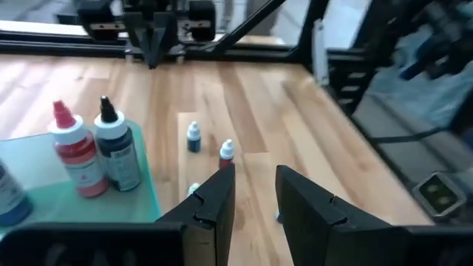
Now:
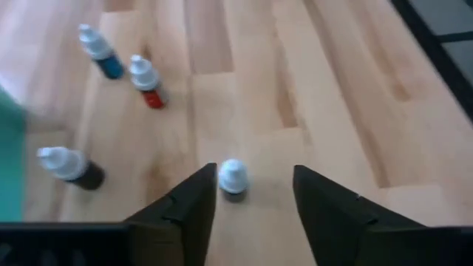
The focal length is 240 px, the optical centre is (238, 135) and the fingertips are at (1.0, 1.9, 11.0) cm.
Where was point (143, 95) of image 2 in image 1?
[219, 162]
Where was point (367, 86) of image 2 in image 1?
[343, 162]
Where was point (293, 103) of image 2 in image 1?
[305, 171]
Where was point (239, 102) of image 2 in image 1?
[275, 169]
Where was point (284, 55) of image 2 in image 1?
[295, 144]
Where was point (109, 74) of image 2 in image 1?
[193, 149]
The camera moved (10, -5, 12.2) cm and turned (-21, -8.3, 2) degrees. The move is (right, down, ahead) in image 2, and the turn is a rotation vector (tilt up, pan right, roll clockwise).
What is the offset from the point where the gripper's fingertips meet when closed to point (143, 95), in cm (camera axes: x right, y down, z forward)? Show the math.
In image 1: (219, 162)
Lens distortion: small
With the camera's turn undone = (219, 162) rotated by (21, 8.3, -2) degrees = (254, 72)
Shift in x = 254 - 143 = 111 px
Pixels from centre = 254 - 238 = 16 px
Depth = (focal length * move right - pixels from centre * move ahead) / shift = (240 * 10 - 16 * 12.2) / 111 = (2400 - 195.2) / 111 = 2204.8 / 111 = 19.9 cm
Right of the camera = (x - centre x) * depth / focal length = (143 - 238) * 19.9 / 240 = -7.9 cm
Down from the camera = (y - centre y) * depth / focal length = (95 - 135) * 19.9 / 240 = -3.3 cm
From the fingertips = (right, down, depth) - fingertips = (-7.9, -3.3, 19.9) - (1.0, 1.9, 11.0) = (-8.9, -5.2, 8.9) cm
Between the fingers? no
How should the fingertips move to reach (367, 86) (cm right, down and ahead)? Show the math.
In image 1: (343, 162)
Lens distortion: small
With the camera's turn undone = (343, 162) rotated by (21, 8.3, -2) degrees = (391, 66)
Shift in x = 391 - 367 = 24 px
Pixels from centre = 391 - 238 = 153 px
Depth = (focal length * move right - pixels from centre * move ahead) / shift = (240 * 10 - 153 * 12.2) / 24 = (2400 - 1866.6) / 24 = 533.4 / 24 = 22.2 cm
Right of the camera ≈ 12.1 cm
Down from the camera ≈ -4.6 cm
From the fingertips = (right, down, depth) - fingertips = (12.1, -4.6, 22.2) - (1.0, 1.9, 11.0) = (11.1, -6.5, 11.2) cm
Between the fingers? no
